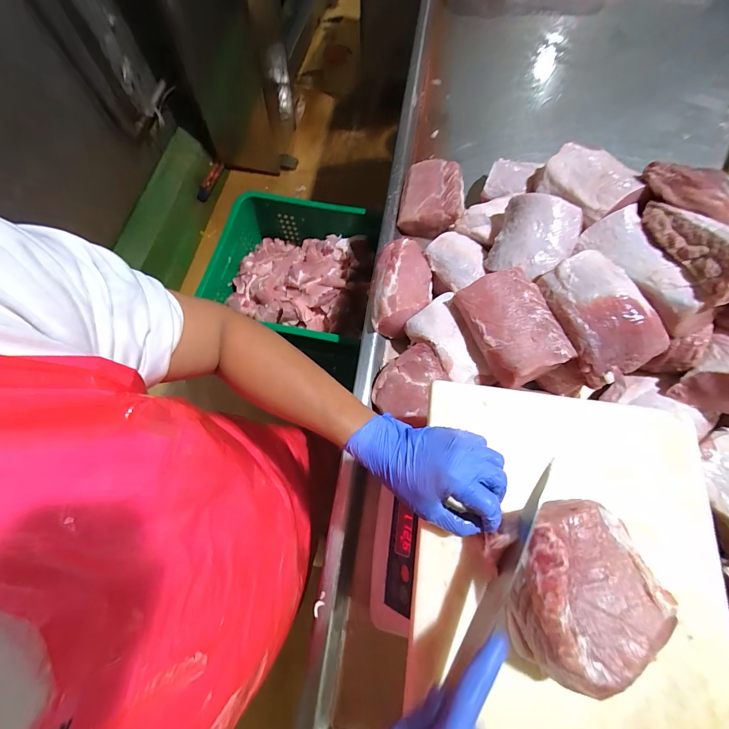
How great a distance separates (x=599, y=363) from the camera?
1.574 ft

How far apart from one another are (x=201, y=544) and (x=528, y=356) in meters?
0.451

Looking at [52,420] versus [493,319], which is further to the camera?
[493,319]

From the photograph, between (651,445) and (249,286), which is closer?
(651,445)

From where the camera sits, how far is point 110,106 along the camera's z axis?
1.242 m

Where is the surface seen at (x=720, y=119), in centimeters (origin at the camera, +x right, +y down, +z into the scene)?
(79.3, -54.6, 75.3)

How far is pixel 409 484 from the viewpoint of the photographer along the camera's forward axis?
324mm

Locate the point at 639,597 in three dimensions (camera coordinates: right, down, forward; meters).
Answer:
(0.220, 0.187, 0.271)

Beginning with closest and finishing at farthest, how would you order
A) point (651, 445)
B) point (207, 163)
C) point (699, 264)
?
point (651, 445), point (699, 264), point (207, 163)

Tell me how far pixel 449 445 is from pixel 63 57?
165.3 centimetres

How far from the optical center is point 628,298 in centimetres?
46.6

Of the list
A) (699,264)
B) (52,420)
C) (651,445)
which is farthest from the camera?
(699,264)

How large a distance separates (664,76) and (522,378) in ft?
2.978

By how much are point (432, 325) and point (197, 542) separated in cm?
43.6

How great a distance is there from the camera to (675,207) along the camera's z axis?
0.497 m

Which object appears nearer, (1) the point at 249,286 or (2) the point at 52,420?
(2) the point at 52,420

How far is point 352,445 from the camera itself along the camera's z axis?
1.141 feet

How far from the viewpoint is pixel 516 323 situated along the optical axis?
50.5cm

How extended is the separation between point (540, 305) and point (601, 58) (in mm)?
786

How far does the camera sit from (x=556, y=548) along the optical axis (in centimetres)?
28.6

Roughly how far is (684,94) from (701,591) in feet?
3.422

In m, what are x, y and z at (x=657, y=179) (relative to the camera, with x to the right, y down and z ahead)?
(0.447, -0.282, 0.516)

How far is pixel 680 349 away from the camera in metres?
0.485
